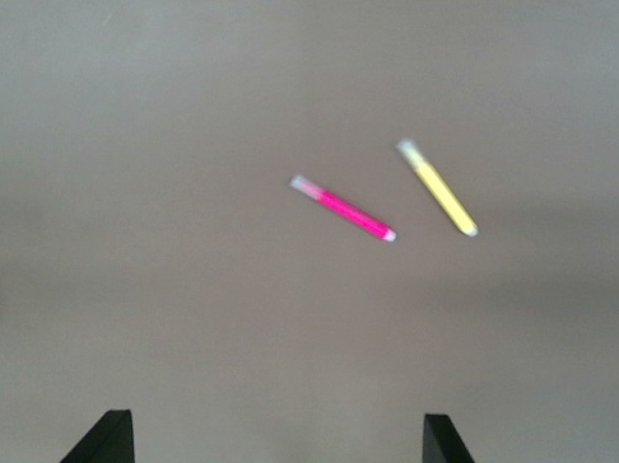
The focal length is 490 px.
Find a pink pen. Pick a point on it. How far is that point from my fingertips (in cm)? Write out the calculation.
Where the fingertips would meet: pixel (282, 425), depth ≈ 16.4 cm
Pink pen: pixel (302, 183), depth ≈ 56.9 cm
Ahead = object depth − fingertip depth = 56.9 − 16.4 = 40.5 cm
Right of the fingertips ≈ -0.4 cm
Down from the fingertips ≈ -13.2 cm
Straight-line distance = √(ahead² + right² + down²) = √(40.5² + (-0.4)² + (-13.2)²) = 42.6 cm
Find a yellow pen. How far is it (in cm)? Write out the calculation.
Location: (429, 177)
Edges: (402, 141), (474, 235)
Apparent size = √((474 − 402)² + (235 − 141)²) = 118 px
True size ≈ 13.8 cm
Distance from the camera = focal length × true size ÷ apparent size = 490 × 13.8 ÷ 118 = 57.3 cm
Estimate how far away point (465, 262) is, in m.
0.586
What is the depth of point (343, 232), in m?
0.585
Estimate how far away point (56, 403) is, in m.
0.690
